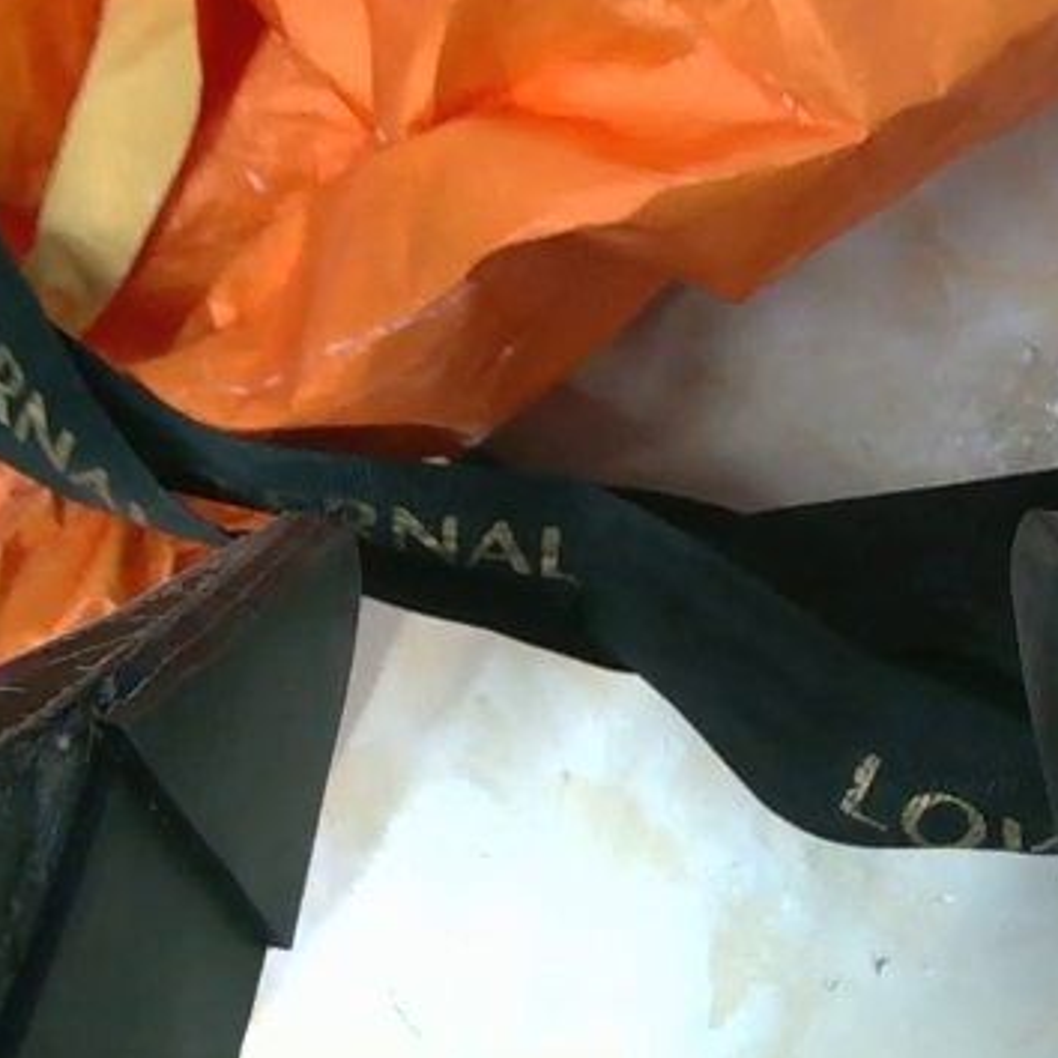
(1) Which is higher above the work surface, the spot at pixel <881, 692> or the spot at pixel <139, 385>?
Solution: the spot at pixel <139, 385>
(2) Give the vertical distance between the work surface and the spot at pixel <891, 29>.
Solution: around 78 millimeters
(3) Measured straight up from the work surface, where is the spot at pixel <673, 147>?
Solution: around 80 millimeters
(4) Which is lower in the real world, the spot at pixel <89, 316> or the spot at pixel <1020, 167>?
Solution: the spot at pixel <1020, 167>
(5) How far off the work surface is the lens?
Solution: around 189 millimeters
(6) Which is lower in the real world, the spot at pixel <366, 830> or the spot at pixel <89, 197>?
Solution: the spot at pixel <366, 830>
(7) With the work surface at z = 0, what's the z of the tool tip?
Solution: around 54 millimeters
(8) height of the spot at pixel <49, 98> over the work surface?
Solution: around 53 millimeters
